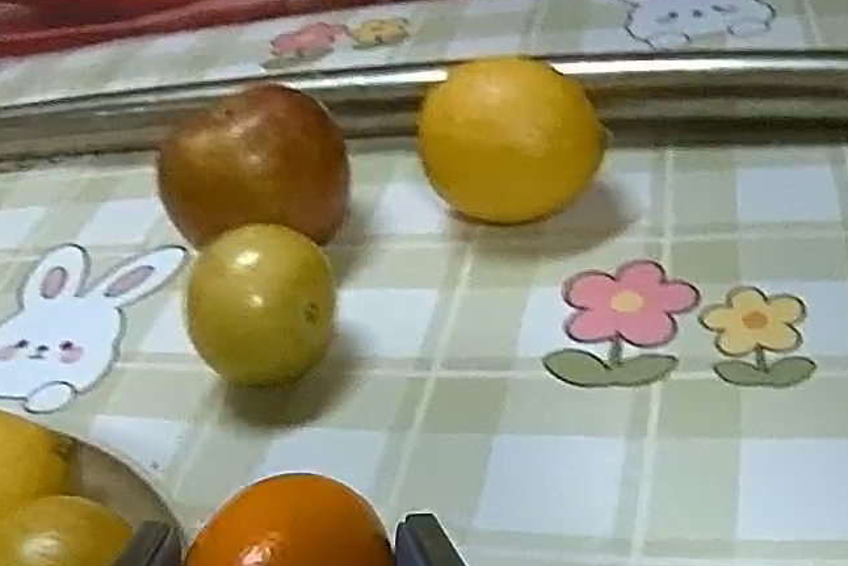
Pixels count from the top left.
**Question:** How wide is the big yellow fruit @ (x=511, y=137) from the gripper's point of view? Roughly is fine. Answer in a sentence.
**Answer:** Edge to edge, the big yellow fruit @ (x=511, y=137) spans 6 centimeters.

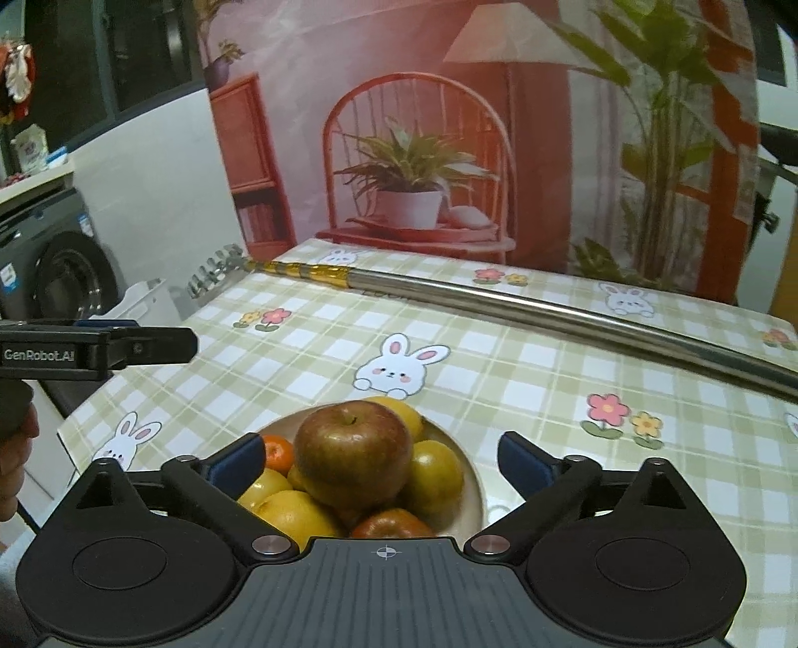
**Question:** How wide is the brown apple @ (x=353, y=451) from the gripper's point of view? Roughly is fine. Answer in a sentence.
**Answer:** Edge to edge, the brown apple @ (x=353, y=451) spans 6 centimeters.

